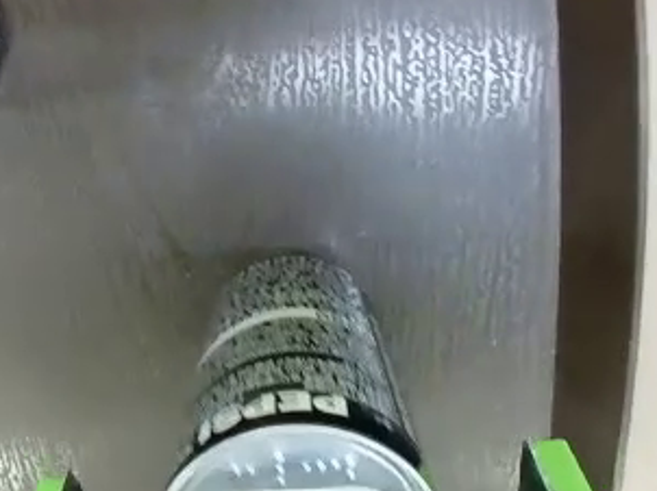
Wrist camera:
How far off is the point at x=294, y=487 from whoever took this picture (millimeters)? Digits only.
123
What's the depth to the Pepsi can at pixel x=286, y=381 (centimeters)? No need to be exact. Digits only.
14
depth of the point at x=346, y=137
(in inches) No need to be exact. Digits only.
9
